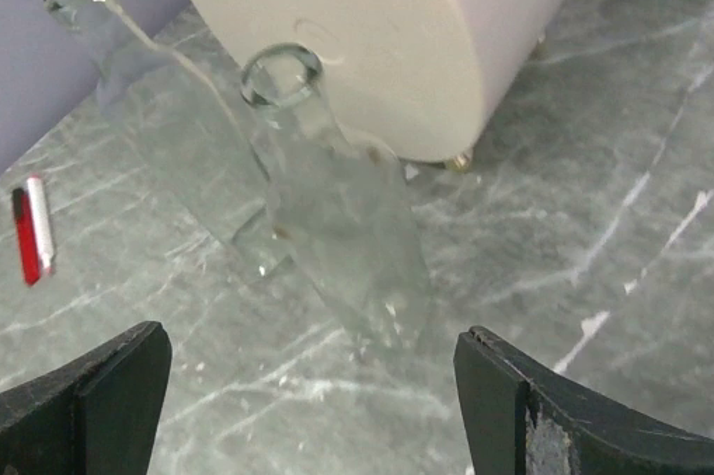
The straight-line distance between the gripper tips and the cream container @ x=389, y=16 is 23.1 cm.
